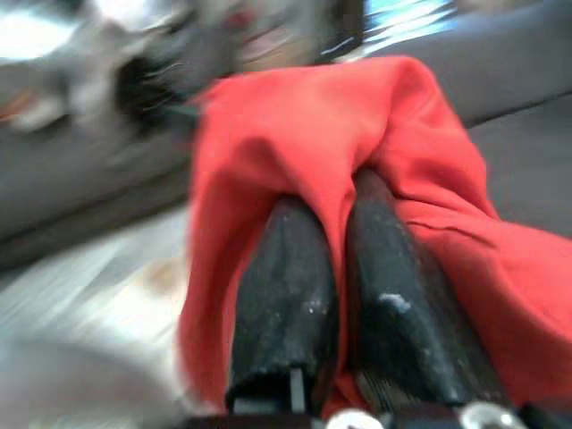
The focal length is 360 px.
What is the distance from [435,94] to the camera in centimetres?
10.7

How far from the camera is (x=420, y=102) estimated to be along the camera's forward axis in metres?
0.106

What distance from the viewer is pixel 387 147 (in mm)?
94

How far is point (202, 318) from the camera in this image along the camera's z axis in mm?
101

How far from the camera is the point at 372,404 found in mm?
65

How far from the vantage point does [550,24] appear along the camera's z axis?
87.7cm

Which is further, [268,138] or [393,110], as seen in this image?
[393,110]

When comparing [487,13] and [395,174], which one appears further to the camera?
[487,13]

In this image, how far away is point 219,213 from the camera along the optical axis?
0.086m

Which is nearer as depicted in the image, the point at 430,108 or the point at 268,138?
the point at 268,138

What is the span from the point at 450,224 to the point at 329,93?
0.045 metres

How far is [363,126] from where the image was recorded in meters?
0.086

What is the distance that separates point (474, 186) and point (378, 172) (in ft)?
0.090

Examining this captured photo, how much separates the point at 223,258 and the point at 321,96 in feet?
0.156

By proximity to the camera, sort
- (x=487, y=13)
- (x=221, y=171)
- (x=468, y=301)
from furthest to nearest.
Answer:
(x=487, y=13)
(x=221, y=171)
(x=468, y=301)

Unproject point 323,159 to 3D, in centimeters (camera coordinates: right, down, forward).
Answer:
(0.8, -0.9, 7.0)

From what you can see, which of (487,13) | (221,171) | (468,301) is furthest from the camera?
(487,13)

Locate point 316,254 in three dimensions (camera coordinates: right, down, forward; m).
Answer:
(0.005, 0.007, 0.057)

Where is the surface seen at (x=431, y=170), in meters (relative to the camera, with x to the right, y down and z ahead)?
(0.038, -0.010, 0.093)

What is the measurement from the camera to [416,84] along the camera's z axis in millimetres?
106

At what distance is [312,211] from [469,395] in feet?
0.134

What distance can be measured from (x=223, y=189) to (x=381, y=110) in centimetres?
4.6
